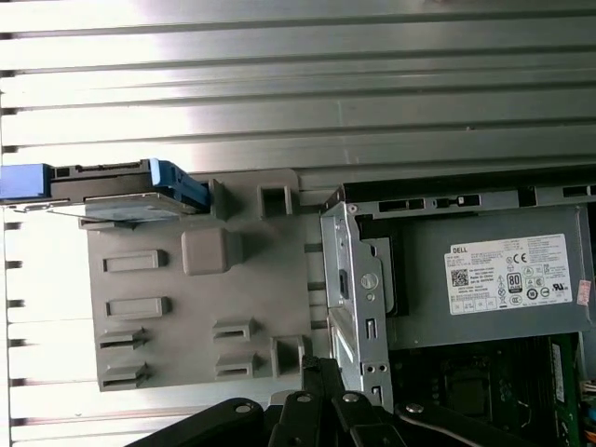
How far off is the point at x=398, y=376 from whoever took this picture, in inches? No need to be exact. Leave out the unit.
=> 14
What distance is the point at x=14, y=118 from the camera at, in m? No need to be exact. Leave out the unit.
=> 0.38
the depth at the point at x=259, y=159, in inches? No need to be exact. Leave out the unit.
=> 15
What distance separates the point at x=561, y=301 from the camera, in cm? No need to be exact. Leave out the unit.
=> 22
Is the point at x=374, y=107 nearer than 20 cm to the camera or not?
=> Nope.
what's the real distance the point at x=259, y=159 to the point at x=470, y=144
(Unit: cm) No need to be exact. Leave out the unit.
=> 22
